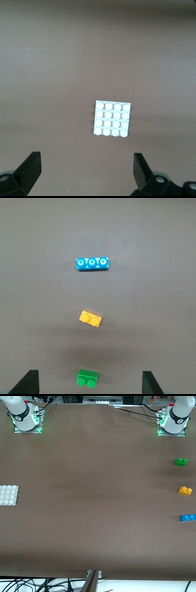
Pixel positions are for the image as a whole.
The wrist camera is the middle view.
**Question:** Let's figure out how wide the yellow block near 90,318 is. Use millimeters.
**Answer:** It measures about 37 mm.

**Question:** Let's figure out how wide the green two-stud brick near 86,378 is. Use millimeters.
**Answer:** It measures about 65 mm.

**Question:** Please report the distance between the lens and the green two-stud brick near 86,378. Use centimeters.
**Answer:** It's 54.7 cm away.

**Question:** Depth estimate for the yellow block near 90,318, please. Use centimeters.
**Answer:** 52.4 cm from the camera.

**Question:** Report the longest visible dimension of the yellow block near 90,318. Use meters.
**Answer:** I'd put the yellow block near 90,318 at 0.063 m.

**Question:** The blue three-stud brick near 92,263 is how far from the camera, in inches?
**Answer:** I'd say 19.6 in.

